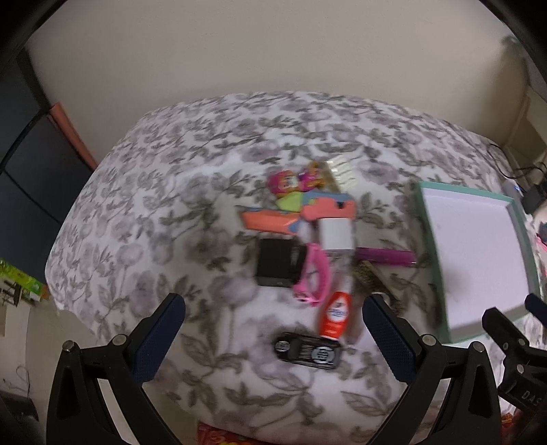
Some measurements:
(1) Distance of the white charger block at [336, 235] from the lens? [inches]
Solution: 9.9 in.
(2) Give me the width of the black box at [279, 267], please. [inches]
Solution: 2.2 in.
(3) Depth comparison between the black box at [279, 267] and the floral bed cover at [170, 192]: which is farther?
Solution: The floral bed cover.
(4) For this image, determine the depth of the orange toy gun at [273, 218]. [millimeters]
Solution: 273 mm.
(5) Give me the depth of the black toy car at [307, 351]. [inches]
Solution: 7.7 in.
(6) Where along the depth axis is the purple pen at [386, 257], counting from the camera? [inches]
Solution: 9.5 in.
